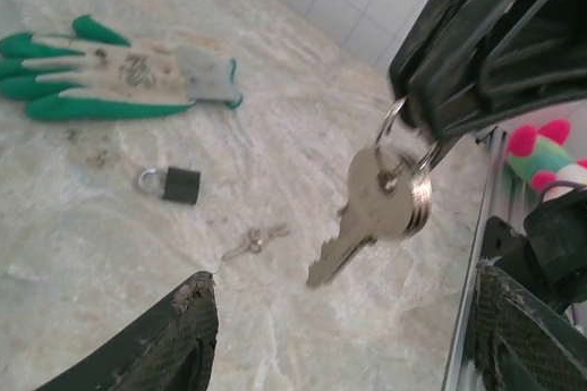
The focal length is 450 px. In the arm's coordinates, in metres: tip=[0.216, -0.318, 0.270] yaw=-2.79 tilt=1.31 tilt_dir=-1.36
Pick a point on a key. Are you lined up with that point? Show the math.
Key: at (369, 212)
Spot straight below the gripper: (346, 293)
Gap right in the picture ≈ -0.004 m
Gap up in the picture ≈ 0.008 m
Picture right, in the arm's axes = (cos(yaw), sin(yaw)) = (cos(-2.79), sin(-2.79)) = (-0.939, -0.344)
Picture up, in the arm's axes = (-sin(yaw), cos(yaw)) = (0.344, -0.939)
Move = gap right × picture right + gap up × picture up = -0.004 × (-0.939, -0.344) + 0.008 × (0.344, -0.939) = (0.007, -0.006) m
Target = tip + move = (0.216, -0.318) + (0.007, -0.006) = (0.223, -0.324) m
Length of the move = √(0.007² + (-0.006)²) = 0.009 m
Lined up (within 0.02 m)? 0.009 < 0.02, so yes
